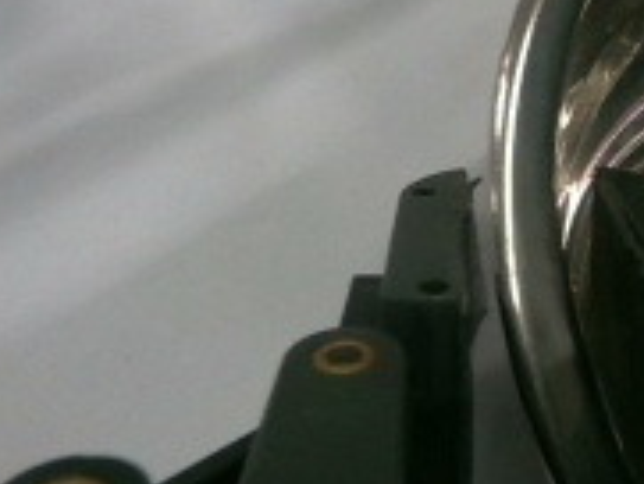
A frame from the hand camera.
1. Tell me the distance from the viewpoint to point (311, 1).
Its depth is about 5.2 inches.
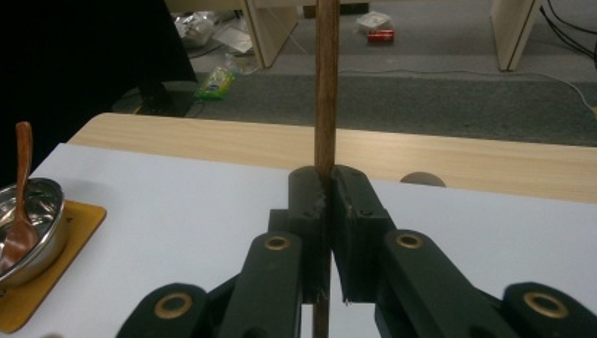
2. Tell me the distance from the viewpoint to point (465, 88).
Its depth is about 56.2 inches.
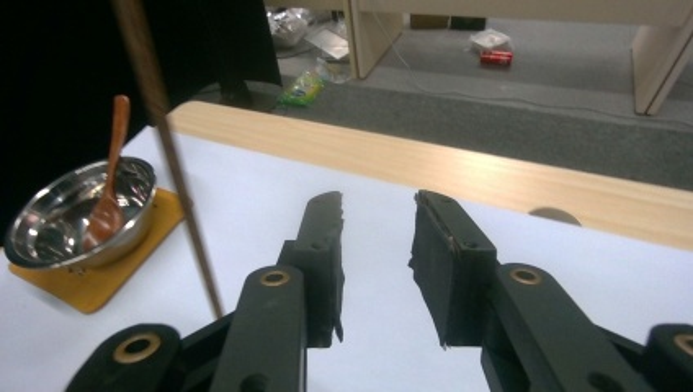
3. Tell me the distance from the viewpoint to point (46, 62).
Its depth is about 39.4 inches.
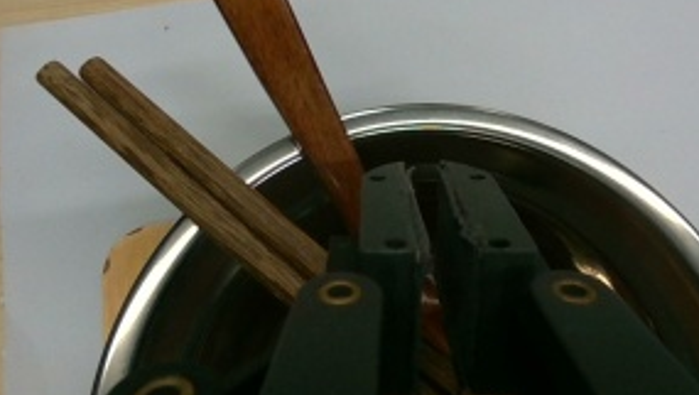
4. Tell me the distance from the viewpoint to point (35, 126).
Its depth is about 7.4 inches.
